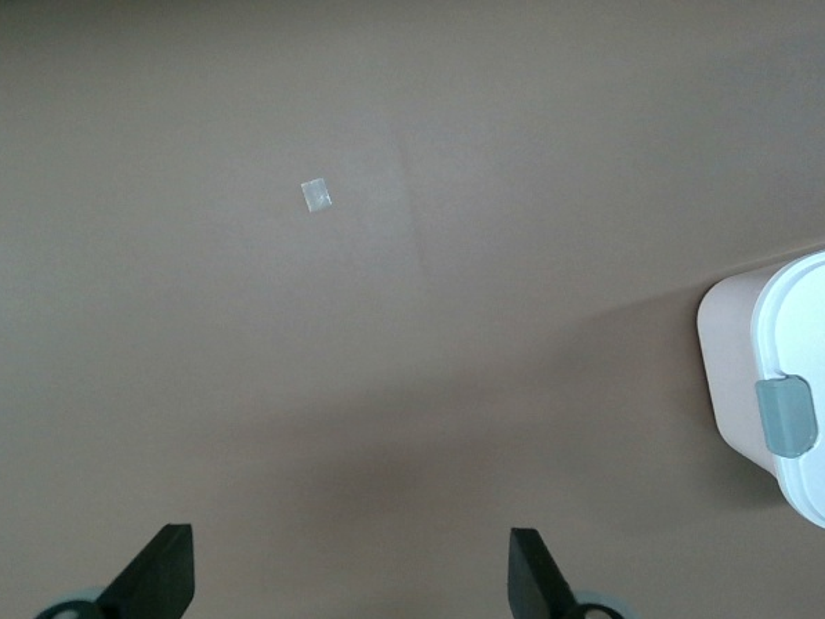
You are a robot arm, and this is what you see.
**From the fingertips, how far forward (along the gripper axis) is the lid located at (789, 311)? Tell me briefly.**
10.3 in in the pointing direction.

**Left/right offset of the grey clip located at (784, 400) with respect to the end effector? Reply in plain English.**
12.8 in to the right to line up with the grey clip located at (784, 400).

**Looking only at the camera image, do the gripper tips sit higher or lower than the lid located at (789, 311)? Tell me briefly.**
The gripper tips are lower in the camera image.

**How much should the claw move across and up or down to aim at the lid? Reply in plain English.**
12.9 in to the right and 2.4 in up in the end effector's frame.

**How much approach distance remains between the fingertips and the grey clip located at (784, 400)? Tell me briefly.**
About 10.1 in along the axis.

